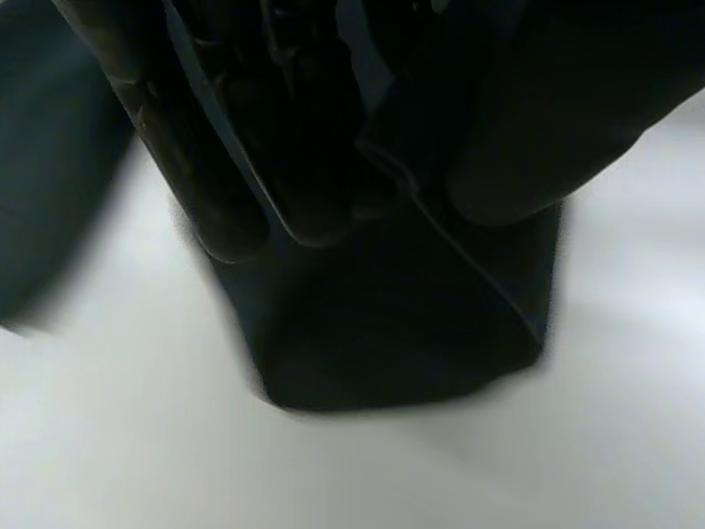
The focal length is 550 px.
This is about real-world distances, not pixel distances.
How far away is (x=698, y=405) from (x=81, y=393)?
249mm

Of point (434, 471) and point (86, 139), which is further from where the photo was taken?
point (86, 139)

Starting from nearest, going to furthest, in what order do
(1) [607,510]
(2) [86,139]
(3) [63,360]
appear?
(1) [607,510]
(3) [63,360]
(2) [86,139]

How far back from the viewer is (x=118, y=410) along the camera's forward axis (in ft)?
0.79

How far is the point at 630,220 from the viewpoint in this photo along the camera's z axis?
201 millimetres

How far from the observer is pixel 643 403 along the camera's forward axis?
0.592 feet

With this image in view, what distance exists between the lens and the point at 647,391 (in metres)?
0.18

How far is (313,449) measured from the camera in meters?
0.21

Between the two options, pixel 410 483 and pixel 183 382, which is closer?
pixel 410 483

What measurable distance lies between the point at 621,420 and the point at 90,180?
0.929 ft

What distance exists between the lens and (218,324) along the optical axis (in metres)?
0.24

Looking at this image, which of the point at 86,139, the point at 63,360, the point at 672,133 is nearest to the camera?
the point at 672,133

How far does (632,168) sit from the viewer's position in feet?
0.68

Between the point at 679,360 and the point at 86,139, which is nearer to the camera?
the point at 679,360

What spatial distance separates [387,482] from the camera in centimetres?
19.8

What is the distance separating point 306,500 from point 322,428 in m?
0.03

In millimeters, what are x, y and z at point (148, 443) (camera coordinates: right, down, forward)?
(-84, 74, 231)

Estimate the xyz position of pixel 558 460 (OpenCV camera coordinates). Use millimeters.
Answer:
(70, 67, 183)

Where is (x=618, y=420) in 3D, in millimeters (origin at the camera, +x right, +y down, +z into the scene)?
(91, 53, 181)

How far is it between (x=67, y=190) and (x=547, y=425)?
271mm

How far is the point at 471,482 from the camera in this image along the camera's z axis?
0.621ft

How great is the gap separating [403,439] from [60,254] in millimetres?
203

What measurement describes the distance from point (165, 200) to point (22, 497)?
14.6cm
